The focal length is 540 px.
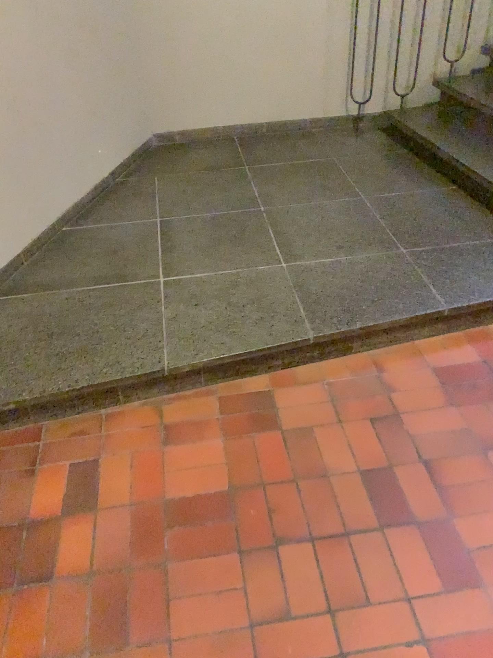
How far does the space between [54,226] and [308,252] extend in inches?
50.3

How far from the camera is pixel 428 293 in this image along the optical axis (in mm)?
2211

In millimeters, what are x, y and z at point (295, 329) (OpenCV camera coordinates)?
(188, 27, 2051)

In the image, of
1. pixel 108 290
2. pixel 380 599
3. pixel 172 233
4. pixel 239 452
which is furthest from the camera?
pixel 172 233

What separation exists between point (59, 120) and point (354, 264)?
157 centimetres

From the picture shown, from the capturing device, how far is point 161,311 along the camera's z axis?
2.19 metres

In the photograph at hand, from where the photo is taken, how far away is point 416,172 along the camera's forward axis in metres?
3.20

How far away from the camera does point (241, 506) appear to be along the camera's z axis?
164 centimetres

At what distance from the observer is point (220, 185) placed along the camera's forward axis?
3154 mm

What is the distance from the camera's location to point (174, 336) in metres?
2.05

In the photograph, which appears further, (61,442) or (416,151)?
(416,151)

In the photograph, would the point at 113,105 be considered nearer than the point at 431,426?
No

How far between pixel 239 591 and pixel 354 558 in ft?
1.07

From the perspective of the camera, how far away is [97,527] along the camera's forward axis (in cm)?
160

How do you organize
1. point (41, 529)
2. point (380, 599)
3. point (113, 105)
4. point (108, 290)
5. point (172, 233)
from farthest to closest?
point (113, 105), point (172, 233), point (108, 290), point (41, 529), point (380, 599)

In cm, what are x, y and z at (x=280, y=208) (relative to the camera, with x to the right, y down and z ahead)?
(18, -60, 289)

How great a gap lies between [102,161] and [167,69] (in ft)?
2.73

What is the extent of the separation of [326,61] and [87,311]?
246 cm

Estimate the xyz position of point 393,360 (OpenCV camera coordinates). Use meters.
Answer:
(0.58, 0.15, 2.12)

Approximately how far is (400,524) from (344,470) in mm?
236

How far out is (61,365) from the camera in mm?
1955

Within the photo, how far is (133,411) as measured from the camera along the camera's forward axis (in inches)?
77.5

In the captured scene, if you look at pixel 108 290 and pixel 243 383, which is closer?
pixel 243 383
